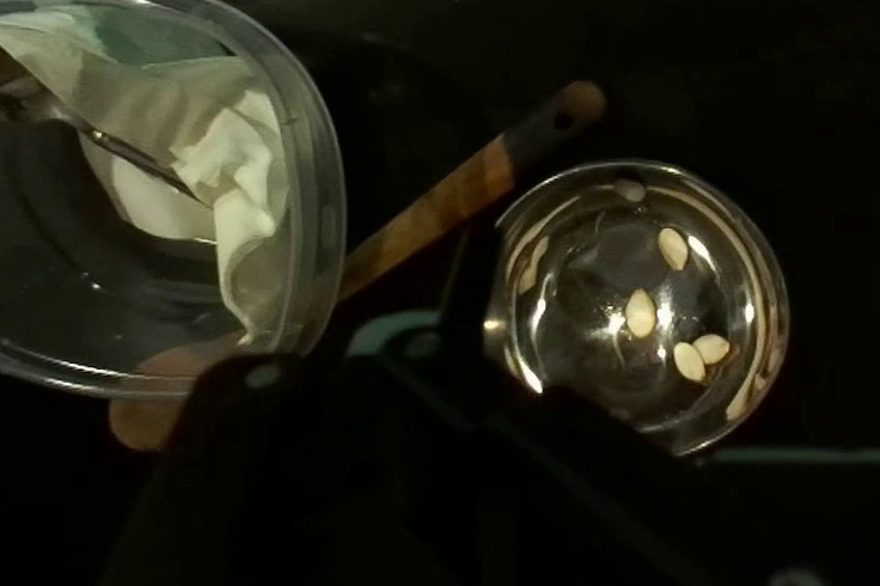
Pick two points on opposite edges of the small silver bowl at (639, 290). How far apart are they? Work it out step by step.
Physical span ≈ 12.1 cm
Opposite edges: (502, 232), (783, 358)
Span in the image = √((783 − 502)² + (358 − 232)²) = 308 px
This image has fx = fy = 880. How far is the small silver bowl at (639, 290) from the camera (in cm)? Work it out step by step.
Depth = focal length × physical span ÷ span in the image = 880 × 12.1 ÷ 308 = 34.6 cm
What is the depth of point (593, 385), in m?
0.358
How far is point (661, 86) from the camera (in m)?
0.368
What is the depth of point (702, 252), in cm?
35.8
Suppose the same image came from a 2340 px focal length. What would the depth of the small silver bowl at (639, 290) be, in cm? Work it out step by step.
Depth = focal length × physical span ÷ span in the image = 2340 × 12.1 ÷ 308 = 91.9 cm
